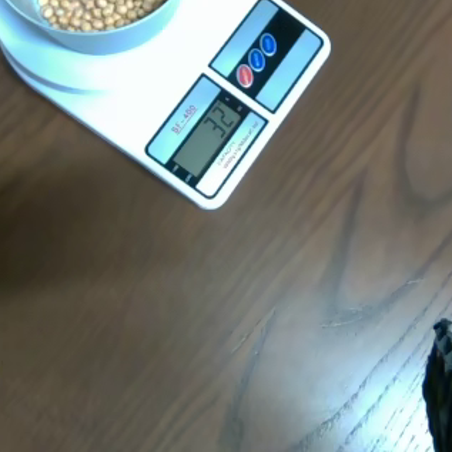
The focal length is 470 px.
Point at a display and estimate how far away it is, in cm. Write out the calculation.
Location: (218, 123)
Opposite edges: (185, 168), (230, 107)
Span in the image = √((230 - 185)² + (168 - 107)²) = 76 px
Real span ≈ 5.1 cm
Depth = focal length × real span / span in the image = 470 × 5.1 / 76 = 31.5 cm
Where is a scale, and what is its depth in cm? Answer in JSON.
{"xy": [187, 97], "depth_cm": 30.7}
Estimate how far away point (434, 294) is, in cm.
30.7
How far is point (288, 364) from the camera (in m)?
0.295
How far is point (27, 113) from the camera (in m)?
0.324
